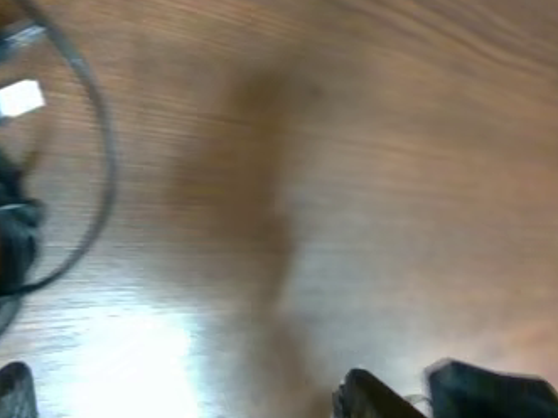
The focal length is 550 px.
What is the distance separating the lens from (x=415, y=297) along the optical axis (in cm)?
42.4

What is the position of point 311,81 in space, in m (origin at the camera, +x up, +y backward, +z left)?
(0.067, -0.294, -0.016)

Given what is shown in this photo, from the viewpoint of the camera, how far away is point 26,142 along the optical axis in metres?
0.203

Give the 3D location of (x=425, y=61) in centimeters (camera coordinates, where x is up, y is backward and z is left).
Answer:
(9.1, -35.1, -8.8)

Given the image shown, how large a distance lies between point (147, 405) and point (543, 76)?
0.381 meters

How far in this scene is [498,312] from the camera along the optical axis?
1.717 feet

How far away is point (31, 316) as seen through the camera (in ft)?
0.737

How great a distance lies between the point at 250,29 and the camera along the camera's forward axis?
10.18 inches

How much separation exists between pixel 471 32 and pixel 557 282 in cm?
32.3

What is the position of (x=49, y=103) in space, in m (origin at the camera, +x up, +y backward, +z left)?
(0.042, -0.205, 0.090)

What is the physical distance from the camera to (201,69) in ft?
0.810

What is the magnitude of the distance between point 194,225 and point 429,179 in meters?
0.190

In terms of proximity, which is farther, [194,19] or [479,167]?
[479,167]

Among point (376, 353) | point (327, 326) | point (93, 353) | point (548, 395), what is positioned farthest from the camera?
point (376, 353)

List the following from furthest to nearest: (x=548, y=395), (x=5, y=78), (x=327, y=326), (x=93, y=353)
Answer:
(x=327, y=326), (x=548, y=395), (x=93, y=353), (x=5, y=78)

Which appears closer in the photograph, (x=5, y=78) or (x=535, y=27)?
(x=5, y=78)

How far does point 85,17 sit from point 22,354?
14.6 cm

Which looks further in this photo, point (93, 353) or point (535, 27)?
point (535, 27)

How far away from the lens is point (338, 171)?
1.076 feet

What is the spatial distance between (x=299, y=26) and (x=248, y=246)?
11.7 cm

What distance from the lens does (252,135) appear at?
0.278m

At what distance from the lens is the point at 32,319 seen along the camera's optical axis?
22.6 centimetres

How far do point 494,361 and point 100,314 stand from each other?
424mm
